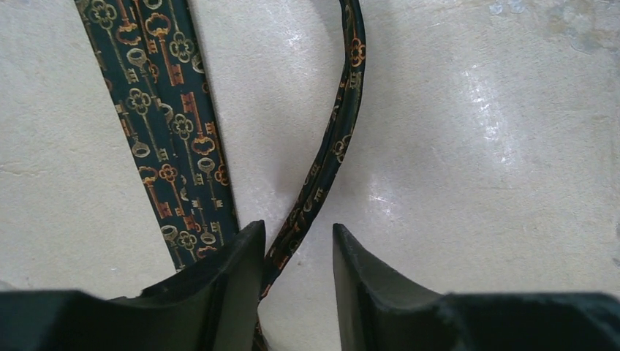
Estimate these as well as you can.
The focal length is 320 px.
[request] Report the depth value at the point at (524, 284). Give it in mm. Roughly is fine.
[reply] 181 mm
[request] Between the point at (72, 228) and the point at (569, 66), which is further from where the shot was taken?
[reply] the point at (72, 228)
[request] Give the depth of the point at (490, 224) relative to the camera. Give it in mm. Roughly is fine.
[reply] 169 mm
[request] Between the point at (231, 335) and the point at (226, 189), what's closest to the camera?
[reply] the point at (231, 335)
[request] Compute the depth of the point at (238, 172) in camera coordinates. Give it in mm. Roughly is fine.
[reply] 169 mm
